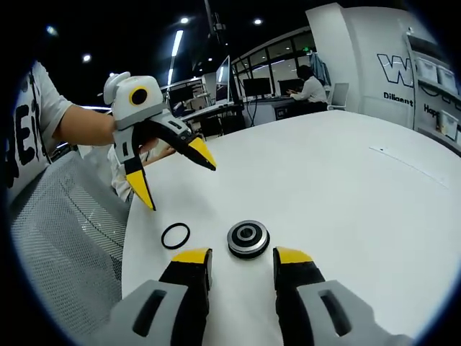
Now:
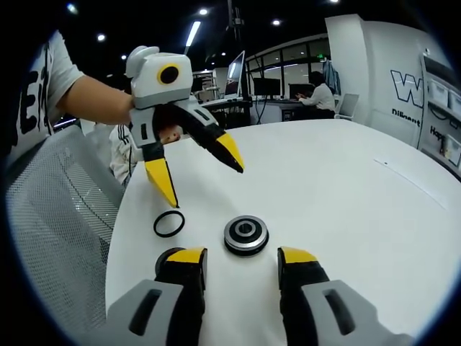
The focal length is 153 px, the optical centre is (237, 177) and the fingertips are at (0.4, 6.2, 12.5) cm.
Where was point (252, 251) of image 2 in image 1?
[254, 253]
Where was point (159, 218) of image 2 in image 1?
[166, 231]
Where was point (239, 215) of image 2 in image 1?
[240, 220]
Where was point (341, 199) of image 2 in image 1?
[338, 193]
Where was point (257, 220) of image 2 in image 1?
[257, 224]
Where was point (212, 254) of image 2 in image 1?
[217, 259]
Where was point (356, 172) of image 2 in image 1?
[352, 163]
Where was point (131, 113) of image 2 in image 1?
[114, 134]
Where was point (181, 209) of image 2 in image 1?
[185, 220]
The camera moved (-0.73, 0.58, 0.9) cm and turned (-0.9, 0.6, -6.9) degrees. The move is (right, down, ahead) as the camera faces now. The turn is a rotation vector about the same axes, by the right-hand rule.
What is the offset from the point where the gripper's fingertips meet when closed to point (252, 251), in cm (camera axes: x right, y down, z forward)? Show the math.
Same point in image 1: (254, 253)
Lens distortion: small
Without the rotation = (254, 253) rotated by (0.9, -0.6, 6.9) degrees = (243, 251)
Shift in x = 243 − 252 = -9 px, too small to triangulate
Estimated depth ≈ 12.5 cm
Right of the camera ≈ 1.3 cm
Down from the camera ≈ 6.6 cm
From the fingertips = (right, down, depth) − fingertips = (1.3, 6.6, 12.5) − (0.4, 6.2, 12.5) = (0.9, 0.4, 0.0) cm
Between the fingers? yes
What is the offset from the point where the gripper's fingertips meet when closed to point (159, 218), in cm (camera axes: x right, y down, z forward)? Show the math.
Same point in image 1: (166, 231)
Lens distortion: too large to triangulate
Estimated depth ≈ 18.0 cm
Right of the camera ≈ -10.5 cm
Down from the camera ≈ 5.6 cm
From the fingertips = (right, down, depth) − fingertips = (-10.5, 5.6, 18.0) − (0.4, 6.2, 12.5) = (-10.9, -0.6, 5.5) cm
Between the fingers? no
